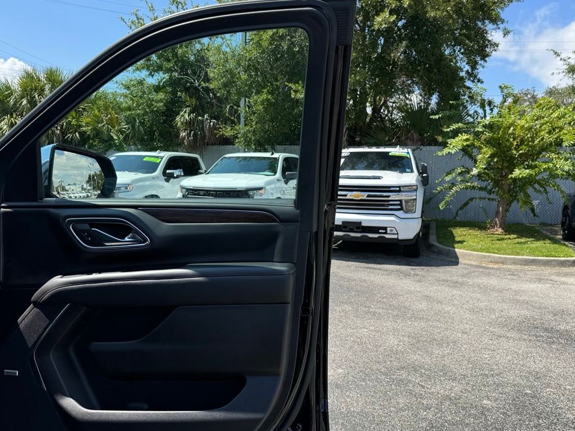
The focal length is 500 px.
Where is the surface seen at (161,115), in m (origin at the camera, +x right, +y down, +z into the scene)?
(-0.52, -0.41, 2.09)

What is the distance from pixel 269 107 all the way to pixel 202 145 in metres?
0.31

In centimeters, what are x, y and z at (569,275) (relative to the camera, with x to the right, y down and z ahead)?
(474, 101, 839)

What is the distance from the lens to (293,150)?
1.86 m

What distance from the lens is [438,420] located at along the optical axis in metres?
3.31

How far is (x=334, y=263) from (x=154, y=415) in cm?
711

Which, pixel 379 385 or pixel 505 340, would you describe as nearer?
pixel 379 385

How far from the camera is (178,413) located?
1.78 meters

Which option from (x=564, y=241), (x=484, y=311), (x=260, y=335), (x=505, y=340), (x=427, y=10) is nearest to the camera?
(x=260, y=335)

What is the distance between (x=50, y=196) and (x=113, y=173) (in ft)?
0.82

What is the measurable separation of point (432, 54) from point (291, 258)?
582 inches

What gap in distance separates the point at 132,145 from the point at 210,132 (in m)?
0.32

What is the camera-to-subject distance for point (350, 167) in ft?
33.8

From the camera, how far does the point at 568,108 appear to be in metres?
10.5

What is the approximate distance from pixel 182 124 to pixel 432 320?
434 cm

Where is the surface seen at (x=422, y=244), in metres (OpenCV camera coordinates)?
(3.06, 0.66, 11.29)

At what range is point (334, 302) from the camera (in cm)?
619

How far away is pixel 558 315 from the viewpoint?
19.4ft

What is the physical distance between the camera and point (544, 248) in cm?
1005

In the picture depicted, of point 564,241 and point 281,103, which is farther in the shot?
point 564,241

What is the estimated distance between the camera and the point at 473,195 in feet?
49.0

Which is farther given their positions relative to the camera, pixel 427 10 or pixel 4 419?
pixel 427 10

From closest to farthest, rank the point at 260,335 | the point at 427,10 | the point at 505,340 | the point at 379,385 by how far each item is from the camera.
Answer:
1. the point at 260,335
2. the point at 379,385
3. the point at 505,340
4. the point at 427,10
